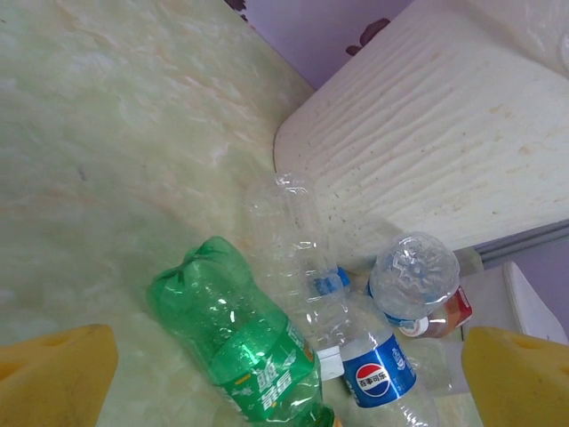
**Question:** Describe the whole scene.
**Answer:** Several plastic bottles, one green and others clear, are gathered on a pale marbled surface. A large white ribbed object is next to them, with a light purple wall behind. Two yellow shapes show at the left and right edges of the view.

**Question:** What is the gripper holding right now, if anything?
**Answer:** The gripper is not holding anything.

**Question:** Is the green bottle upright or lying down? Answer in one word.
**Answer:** Lying

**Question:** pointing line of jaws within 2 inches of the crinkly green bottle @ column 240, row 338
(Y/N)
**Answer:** N

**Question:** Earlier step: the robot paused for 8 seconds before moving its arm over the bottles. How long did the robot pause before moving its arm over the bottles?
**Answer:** The robot paused for 8 seconds.

